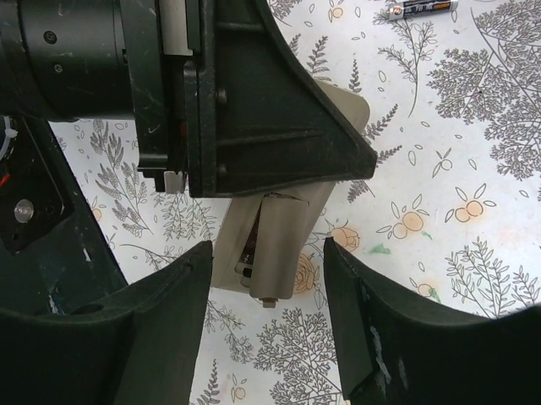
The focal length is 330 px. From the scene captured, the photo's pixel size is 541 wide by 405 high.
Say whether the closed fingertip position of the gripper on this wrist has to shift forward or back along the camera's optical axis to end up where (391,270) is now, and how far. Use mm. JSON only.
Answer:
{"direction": "forward", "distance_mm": 59}

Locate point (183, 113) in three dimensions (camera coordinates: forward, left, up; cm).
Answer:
(11.7, 3.1, 3.3)

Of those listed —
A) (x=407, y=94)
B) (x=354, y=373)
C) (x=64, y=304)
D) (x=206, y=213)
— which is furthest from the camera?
(x=64, y=304)

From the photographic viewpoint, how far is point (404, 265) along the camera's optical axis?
0.207m

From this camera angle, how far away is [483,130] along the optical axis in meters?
0.204

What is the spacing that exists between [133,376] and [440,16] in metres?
0.261

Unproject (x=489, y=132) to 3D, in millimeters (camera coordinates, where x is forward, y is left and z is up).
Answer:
(203, -136, 45)

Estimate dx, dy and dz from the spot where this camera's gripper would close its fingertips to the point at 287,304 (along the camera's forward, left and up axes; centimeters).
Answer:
(7.3, -1.3, -4.6)

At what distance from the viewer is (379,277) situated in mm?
102

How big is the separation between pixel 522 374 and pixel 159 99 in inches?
4.33

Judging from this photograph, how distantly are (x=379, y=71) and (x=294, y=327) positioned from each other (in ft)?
0.595

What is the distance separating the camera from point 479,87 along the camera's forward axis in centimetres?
20.7

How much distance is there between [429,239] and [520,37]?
13.8 centimetres

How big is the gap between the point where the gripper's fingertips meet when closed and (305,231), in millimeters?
35

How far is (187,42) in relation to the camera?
4.19 inches

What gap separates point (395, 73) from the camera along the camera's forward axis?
0.724 feet

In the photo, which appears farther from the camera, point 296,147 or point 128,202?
point 128,202

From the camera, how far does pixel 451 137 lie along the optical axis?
20.8 cm

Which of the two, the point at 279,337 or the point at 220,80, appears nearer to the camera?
the point at 220,80

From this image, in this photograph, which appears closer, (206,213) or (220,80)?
(220,80)

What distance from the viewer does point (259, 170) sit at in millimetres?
141

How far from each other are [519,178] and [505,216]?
2.4 cm

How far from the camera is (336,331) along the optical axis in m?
0.122

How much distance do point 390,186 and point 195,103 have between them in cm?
14.8

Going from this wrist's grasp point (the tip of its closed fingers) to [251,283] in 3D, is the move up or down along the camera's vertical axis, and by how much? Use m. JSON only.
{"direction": "down", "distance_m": 0.022}

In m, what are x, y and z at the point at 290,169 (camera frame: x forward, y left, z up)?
(0.144, -0.008, 0.016)

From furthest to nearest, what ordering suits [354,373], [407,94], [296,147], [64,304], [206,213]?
[64,304]
[206,213]
[407,94]
[296,147]
[354,373]
